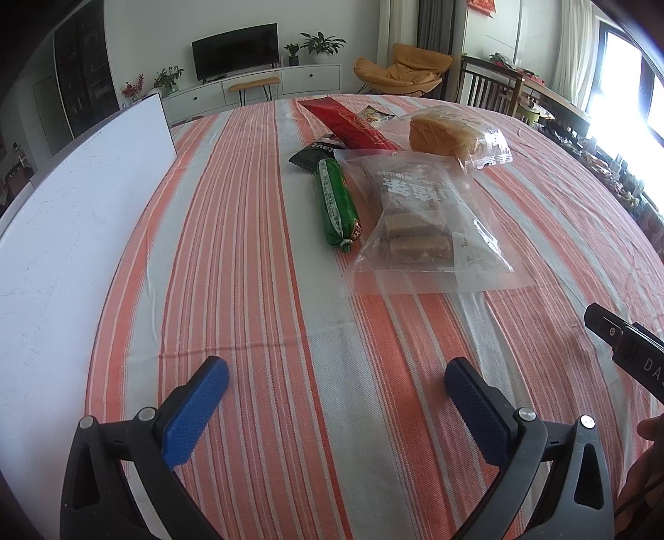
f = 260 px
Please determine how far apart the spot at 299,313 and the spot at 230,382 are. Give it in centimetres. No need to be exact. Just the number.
5
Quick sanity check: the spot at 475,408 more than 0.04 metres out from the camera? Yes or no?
Yes
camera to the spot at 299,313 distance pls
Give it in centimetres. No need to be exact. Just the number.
13
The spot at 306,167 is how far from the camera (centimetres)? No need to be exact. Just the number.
21
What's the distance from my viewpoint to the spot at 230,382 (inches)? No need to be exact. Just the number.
4
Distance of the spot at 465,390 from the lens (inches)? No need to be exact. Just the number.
3
